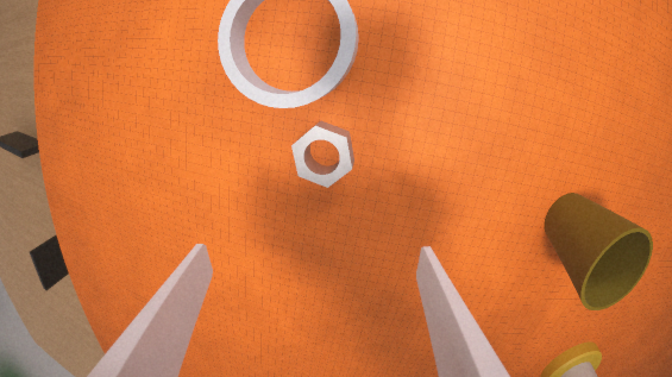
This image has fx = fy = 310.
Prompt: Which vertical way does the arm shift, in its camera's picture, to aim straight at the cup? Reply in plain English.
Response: Shift down, then it points at the cup.

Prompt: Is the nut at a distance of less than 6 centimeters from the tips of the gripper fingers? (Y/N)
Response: N

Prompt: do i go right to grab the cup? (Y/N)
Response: Y

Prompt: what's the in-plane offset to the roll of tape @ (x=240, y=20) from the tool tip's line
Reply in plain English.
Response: Correction is 5.8 centimeters to the left and 9.4 centimeters up.

